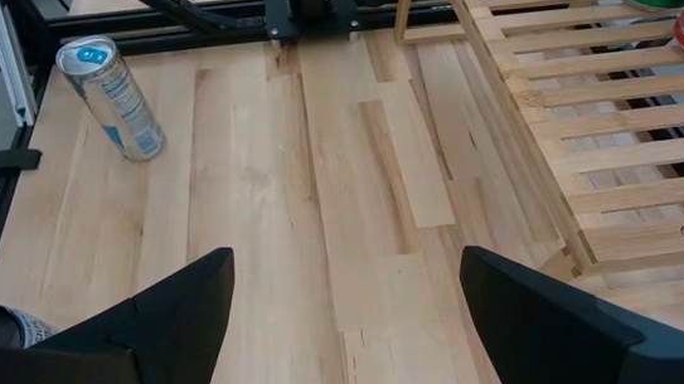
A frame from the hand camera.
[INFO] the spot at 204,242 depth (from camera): 40.0 centimetres.
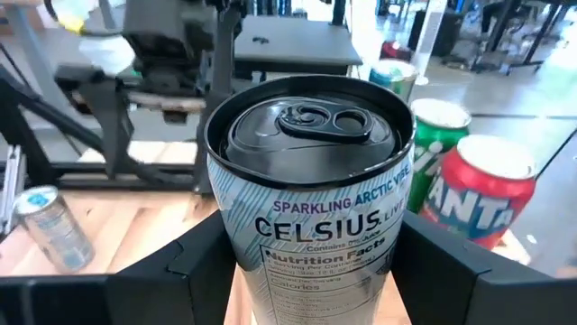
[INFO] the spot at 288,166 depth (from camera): 6.4 centimetres.
